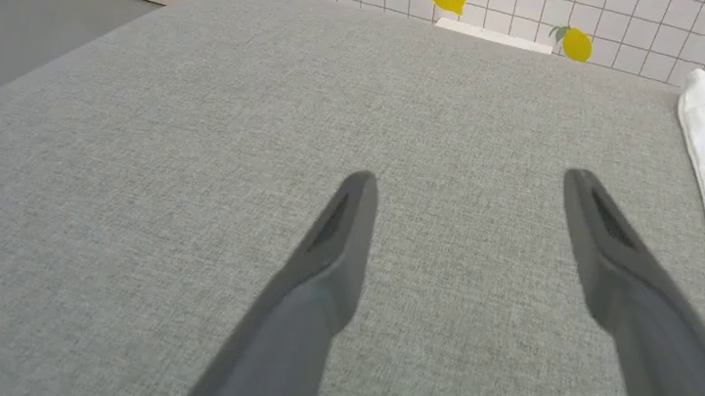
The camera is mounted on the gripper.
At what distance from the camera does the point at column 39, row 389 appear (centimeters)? Approx. 16.7 centimeters
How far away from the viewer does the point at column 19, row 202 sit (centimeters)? Approx. 22.5 centimeters
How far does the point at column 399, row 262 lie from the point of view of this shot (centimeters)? Approx. 19.5 centimeters
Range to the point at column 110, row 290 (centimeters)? Approx. 19.1 centimeters
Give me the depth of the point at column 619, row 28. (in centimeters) Approx. 74.1 centimeters
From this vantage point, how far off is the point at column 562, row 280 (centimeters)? Approx. 18.5 centimeters
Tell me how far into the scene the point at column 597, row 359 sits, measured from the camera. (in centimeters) Approx. 16.0 centimeters
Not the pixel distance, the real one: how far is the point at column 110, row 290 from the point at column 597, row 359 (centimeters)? Approx. 17.3 centimeters
